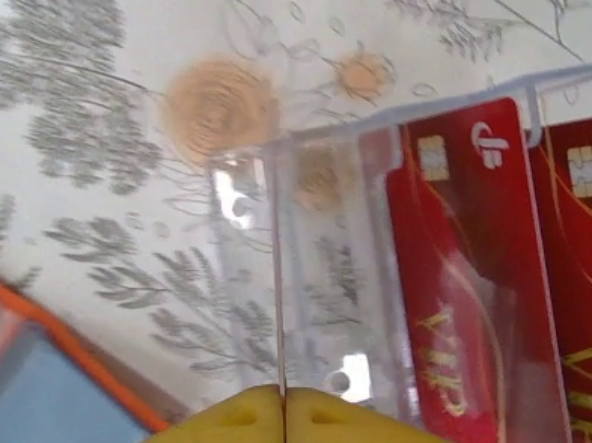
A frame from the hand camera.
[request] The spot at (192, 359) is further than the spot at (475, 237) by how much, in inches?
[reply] Around 3.0 inches
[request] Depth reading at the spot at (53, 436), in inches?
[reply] Around 8.1 inches
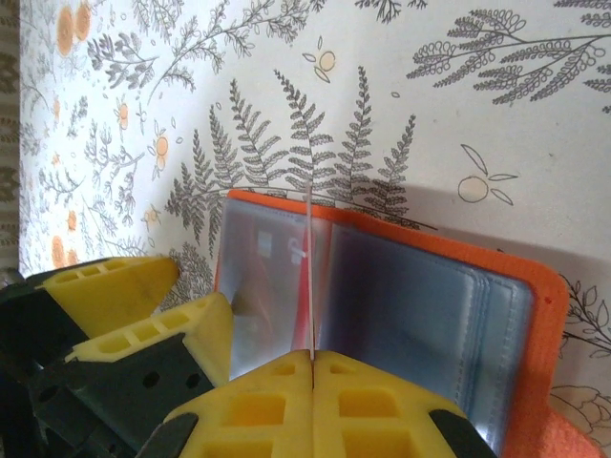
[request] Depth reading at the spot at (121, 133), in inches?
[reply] Around 10.1 inches
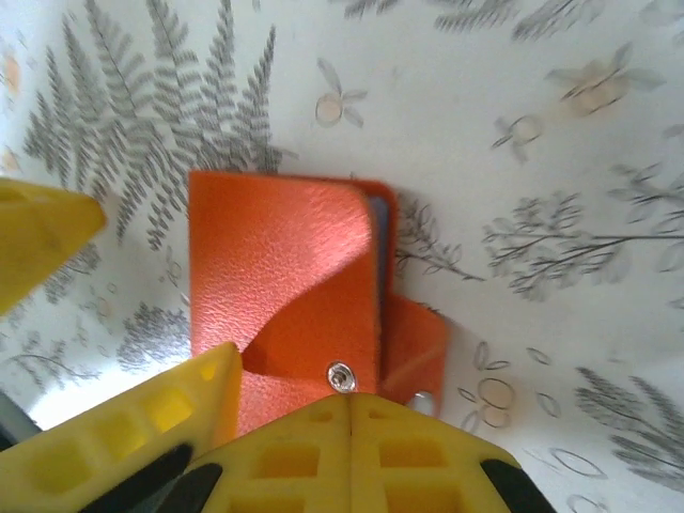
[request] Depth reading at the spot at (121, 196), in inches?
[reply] Around 6.7 inches
